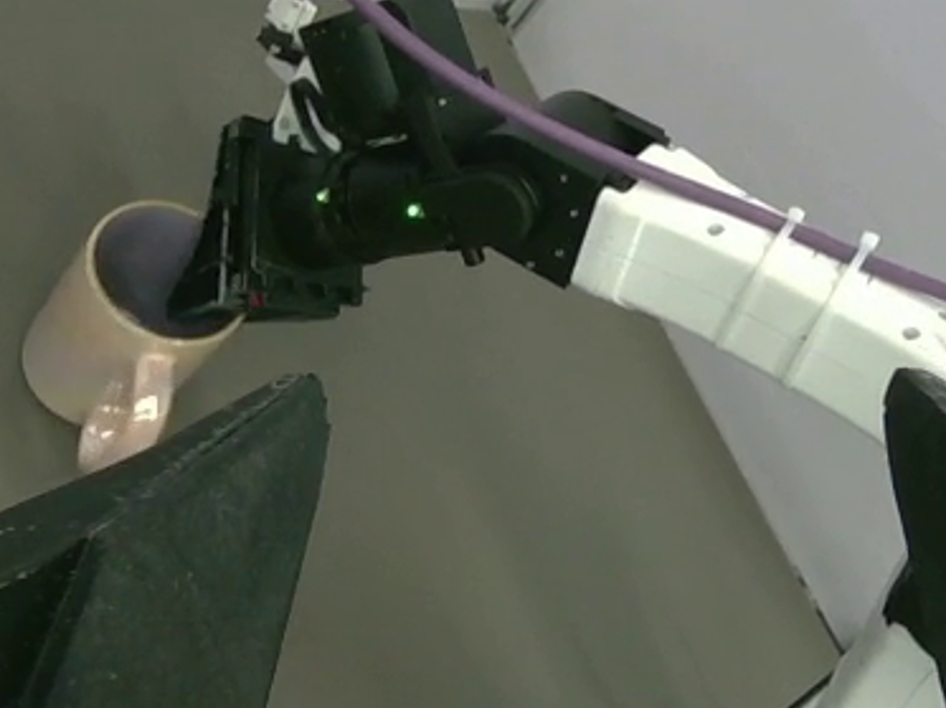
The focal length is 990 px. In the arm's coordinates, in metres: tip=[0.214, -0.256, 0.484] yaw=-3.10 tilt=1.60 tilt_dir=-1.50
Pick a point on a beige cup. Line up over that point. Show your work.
Beige cup: at (107, 361)
Going straight down, the gripper lands: below the image
Error right in the image ≈ -0.043 m
Error up in the image ≈ 0.215 m
Image right, in the arm's axes = (cos(yaw), sin(yaw)) = (cos(-3.10), sin(-3.10)) = (-0.999, -0.042)
Image up, in the arm's axes = (-sin(yaw), cos(yaw)) = (0.042, -0.999)
Move = error right × image right + error up × image up = -0.043 × (-0.999, -0.042) + 0.215 × (0.042, -0.999) = (0.052, -0.213) m
New position = tip + move = (0.214, -0.256) + (0.052, -0.213) = (0.266, -0.469) m
Length of the move = √(0.052² + (-0.213)²) = 0.219 m
Lined up before the move (within 0.02 m)? 0.219 ≥ 0.02, so no
